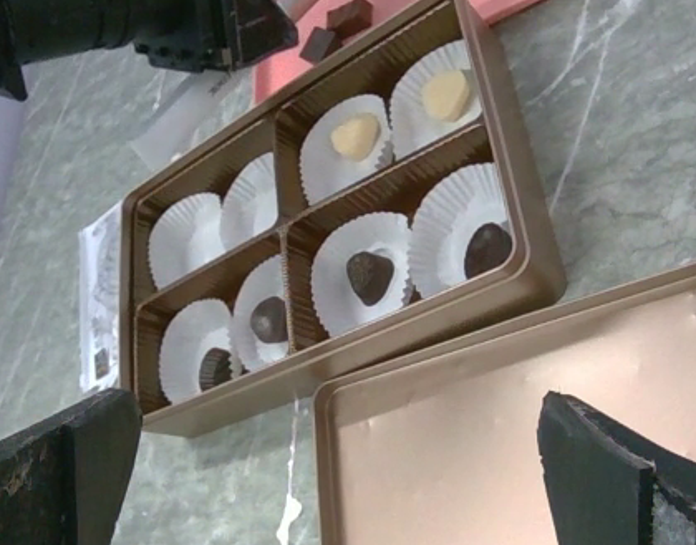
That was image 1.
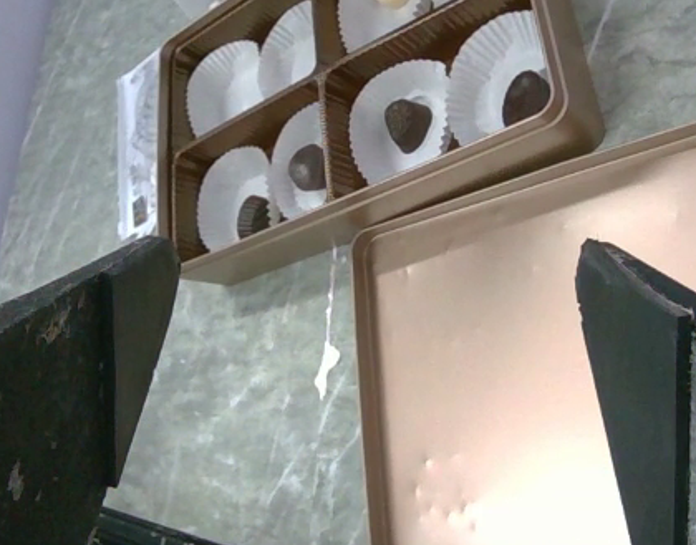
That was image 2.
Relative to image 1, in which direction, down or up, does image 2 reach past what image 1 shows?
down

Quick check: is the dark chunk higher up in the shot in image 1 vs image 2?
no

